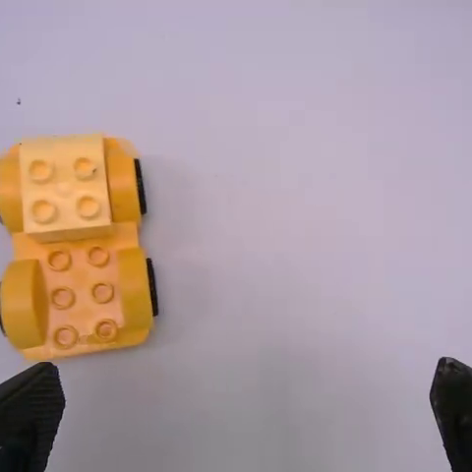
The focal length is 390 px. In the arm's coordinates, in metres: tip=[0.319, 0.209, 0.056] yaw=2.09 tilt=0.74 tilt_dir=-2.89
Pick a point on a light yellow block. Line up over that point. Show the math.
Light yellow block: pixel (65, 187)
Going straight down, the gripper lands at: (200, 363)
Gap right in the image ≈ -0.058 m
Gap up in the image ≈ 0.068 m
Image right, in the arm's axes = (cos(yaw), sin(yaw)) = (cos(2.09), sin(2.09)) = (-0.496, 0.868)
Image up, in the arm's axes = (-sin(yaw), cos(yaw)) = (-0.868, -0.496)
Move = gap right × image right + gap up × image up = -0.058 × (-0.496, 0.868) + 0.068 × (-0.868, -0.496) = (-0.030, -0.084) m
Target = tip + move = (0.319, 0.209) + (-0.030, -0.084) = (0.289, 0.125) m
Distance to move = √((-0.030)² + (-0.084)²) = 0.089 m
Lined up to begin with (within 0.02 m)? 0.089 ≥ 0.02, so no
